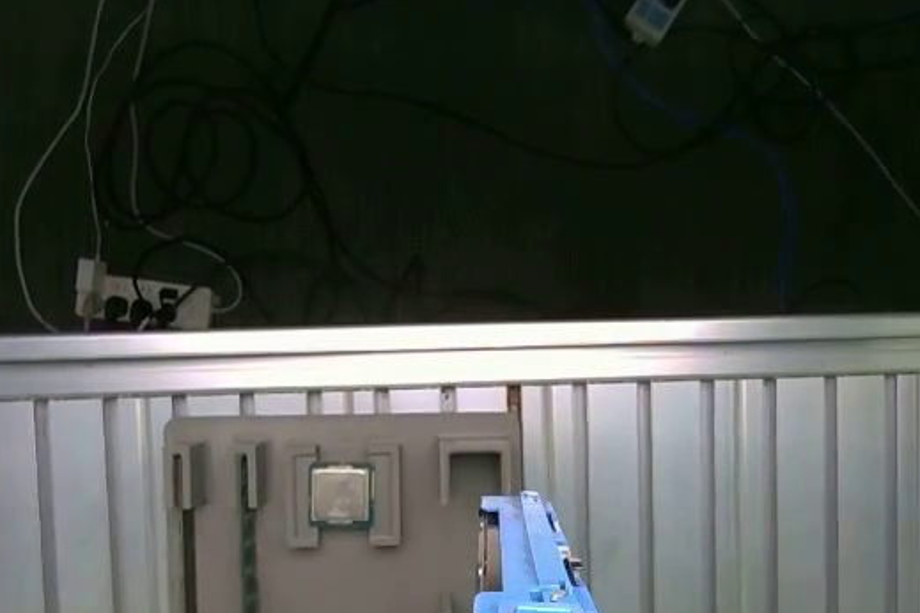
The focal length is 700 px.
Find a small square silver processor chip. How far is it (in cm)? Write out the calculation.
Pixel: (339, 486)
Opposite edges: (311, 495), (371, 495)
Size in pixels = 371 - 311 = 60 px
Physical size ≈ 3.4 cm
Depth = focal length * physical size / size in pixels = 700 * 3.4 / 60 = 39.7 cm
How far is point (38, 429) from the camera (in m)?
0.41
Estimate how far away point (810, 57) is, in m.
1.28
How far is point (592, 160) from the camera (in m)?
1.27
